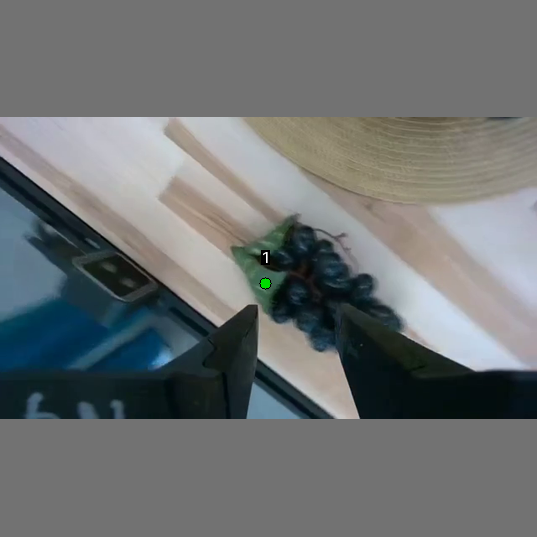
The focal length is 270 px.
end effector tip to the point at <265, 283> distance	9cm
